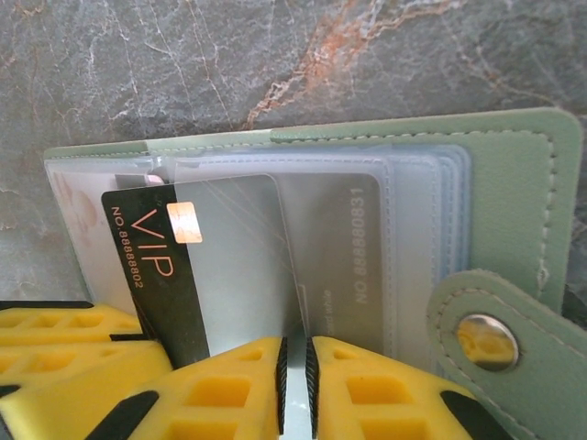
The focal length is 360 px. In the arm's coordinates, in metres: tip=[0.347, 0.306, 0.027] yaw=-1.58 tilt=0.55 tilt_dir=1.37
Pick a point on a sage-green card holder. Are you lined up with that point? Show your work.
Sage-green card holder: pixel (514, 184)
Where the gripper would land: (300, 349)
Gap right in the image ≈ 0.040 m
Gap up in the image ≈ 0.048 m
Image right, in the arm's axes = (cos(yaw), sin(yaw)) = (cos(-1.58), sin(-1.58)) = (-0.009, -1.000)
Image up, in the arm's axes = (-sin(yaw), cos(yaw)) = (1.000, -0.009)
Move = gap right * image right + gap up * image up = 0.040 * (-0.009, -1.000) + 0.048 * (1.000, -0.009) = (0.048, -0.040) m
Target = tip + move = (0.347, 0.306) + (0.048, -0.040) = (0.395, 0.266) m
Distance to move = sqrt(0.048^2 + (-0.040)^2) = 0.062 m
Lined up (within 0.02 m)? 0.062 >= 0.02, so no
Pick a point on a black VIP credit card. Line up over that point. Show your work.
Black VIP credit card: pixel (151, 266)
Where the gripper would land: (300, 349)
Gap right in the image ≈ -0.043 m
Gap up in the image ≈ 0.017 m
Image right, in the arm's axes = (cos(yaw), sin(yaw)) = (cos(-1.58), sin(-1.58)) = (-0.009, -1.000)
Image up, in the arm's axes = (-sin(yaw), cos(yaw)) = (1.000, -0.009)
Move = gap right * image right + gap up * image up = -0.043 * (-0.009, -1.000) + 0.017 * (1.000, -0.009) = (0.017, 0.043) m
Target = tip + move = (0.347, 0.306) + (0.017, 0.043) = (0.364, 0.349) m
Distance to move = sqrt(0.017^2 + 0.043^2) = 0.046 m
Lined up to begin with (within 0.02 m)? 0.046 >= 0.02, so no
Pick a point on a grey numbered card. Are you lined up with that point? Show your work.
Grey numbered card: pixel (353, 247)
Where the gripper would land: (300, 349)
Gap right in the image ≈ 0.012 m
Gap up in the image ≈ 0.031 m
Image right, in the arm's axes = (cos(yaw), sin(yaw)) = (cos(-1.58), sin(-1.58)) = (-0.009, -1.000)
Image up, in the arm's axes = (-sin(yaw), cos(yaw)) = (1.000, -0.009)
Move = gap right * image right + gap up * image up = 0.012 * (-0.009, -1.000) + 0.031 * (1.000, -0.009) = (0.031, -0.012) m
Target = tip + move = (0.347, 0.306) + (0.031, -0.012) = (0.378, 0.294) m
Distance to move = sqrt(0.031^2 + (-0.012)^2) = 0.033 m
Lined up (within 0.02 m)? 0.033 >= 0.02, so no
